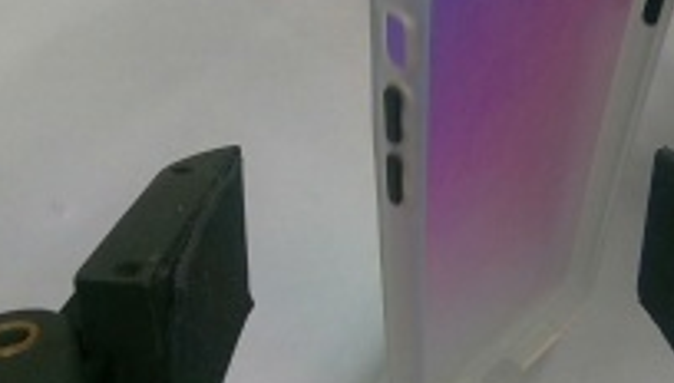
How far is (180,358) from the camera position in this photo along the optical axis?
0.249ft

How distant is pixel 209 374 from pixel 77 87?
0.18 metres

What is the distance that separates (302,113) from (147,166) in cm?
6.1

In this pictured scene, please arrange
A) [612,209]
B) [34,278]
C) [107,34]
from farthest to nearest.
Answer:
[612,209] > [107,34] > [34,278]

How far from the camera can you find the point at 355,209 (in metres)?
0.25

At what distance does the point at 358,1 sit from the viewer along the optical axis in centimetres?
30.7

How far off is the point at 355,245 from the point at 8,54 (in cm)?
13.2

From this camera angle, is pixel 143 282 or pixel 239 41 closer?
pixel 143 282

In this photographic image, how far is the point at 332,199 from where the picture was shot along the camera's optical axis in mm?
252

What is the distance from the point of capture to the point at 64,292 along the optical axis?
0.21 metres

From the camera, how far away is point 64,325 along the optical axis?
0.239 ft

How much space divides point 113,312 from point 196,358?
0.01 meters

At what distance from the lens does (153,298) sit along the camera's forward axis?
2.81 inches

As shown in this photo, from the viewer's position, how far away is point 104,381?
0.238 feet

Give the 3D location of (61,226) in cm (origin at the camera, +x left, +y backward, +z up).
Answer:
(8.2, -21.9, -1.0)

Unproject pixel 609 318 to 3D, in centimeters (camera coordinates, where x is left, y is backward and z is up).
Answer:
(-10.2, -26.2, -4.7)

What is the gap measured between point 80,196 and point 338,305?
0.09 metres

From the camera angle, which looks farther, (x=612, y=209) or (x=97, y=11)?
(x=612, y=209)

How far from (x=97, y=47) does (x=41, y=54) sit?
1.9 centimetres

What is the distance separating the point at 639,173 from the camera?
30.8cm

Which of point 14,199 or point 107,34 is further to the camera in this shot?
point 107,34

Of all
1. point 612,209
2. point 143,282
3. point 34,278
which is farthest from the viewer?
point 612,209

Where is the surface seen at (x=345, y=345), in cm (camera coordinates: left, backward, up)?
(-0.3, -22.6, -4.8)
